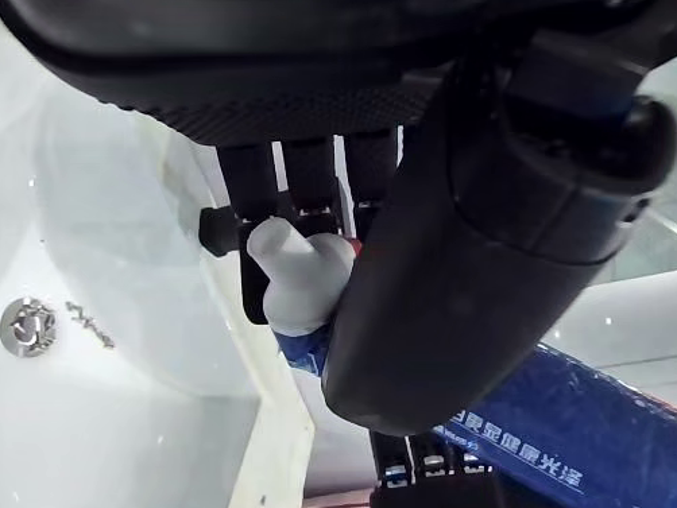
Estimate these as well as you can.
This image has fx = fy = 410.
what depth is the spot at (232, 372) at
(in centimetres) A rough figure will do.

approximately 50 centimetres

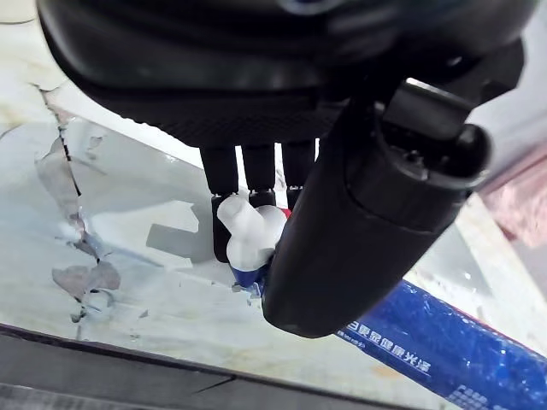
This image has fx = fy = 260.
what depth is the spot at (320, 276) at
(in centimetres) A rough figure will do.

approximately 6 centimetres

